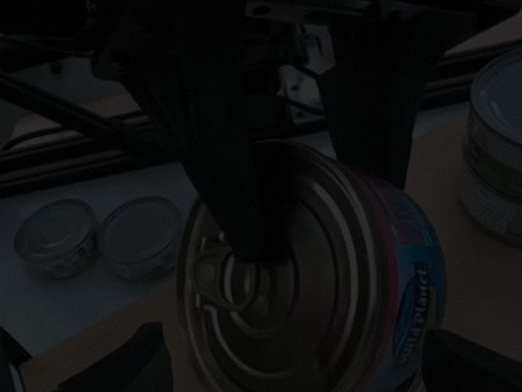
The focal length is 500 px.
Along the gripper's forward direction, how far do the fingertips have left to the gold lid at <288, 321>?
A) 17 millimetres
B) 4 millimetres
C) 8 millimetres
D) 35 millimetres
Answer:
D)
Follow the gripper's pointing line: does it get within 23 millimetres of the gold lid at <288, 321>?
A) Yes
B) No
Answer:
A)
